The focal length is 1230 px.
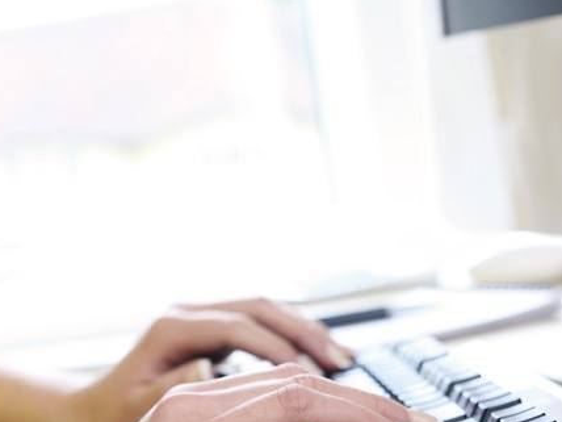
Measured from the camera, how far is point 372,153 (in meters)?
1.87

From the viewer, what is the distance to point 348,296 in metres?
1.42

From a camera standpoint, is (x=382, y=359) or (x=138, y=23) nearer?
(x=382, y=359)

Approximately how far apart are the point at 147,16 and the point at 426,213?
511 millimetres

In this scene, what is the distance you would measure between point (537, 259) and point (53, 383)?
497mm

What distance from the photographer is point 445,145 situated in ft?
3.52

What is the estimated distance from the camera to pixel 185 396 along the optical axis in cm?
55

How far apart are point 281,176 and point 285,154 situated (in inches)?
1.4

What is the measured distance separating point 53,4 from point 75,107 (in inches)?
6.2

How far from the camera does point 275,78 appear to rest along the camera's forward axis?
1877mm

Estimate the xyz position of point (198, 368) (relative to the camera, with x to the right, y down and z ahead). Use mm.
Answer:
(-59, 114, 885)

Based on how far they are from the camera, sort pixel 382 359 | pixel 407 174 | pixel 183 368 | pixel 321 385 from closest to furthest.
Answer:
pixel 321 385
pixel 382 359
pixel 183 368
pixel 407 174

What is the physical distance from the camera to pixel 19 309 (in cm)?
176

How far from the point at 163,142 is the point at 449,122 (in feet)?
2.93

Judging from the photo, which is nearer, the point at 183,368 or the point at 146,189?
the point at 183,368

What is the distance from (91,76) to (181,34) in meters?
0.15

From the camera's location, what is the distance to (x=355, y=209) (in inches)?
74.7

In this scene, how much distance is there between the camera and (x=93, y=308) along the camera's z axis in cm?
176

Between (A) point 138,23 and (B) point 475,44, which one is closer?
(B) point 475,44

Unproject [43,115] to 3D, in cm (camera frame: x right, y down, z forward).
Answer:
(-36, -15, 187)

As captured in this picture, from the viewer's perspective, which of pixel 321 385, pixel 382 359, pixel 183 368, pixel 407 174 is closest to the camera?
pixel 321 385

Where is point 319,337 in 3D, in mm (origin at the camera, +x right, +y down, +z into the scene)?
(26, 86, 842)

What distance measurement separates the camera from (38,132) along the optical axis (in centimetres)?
187
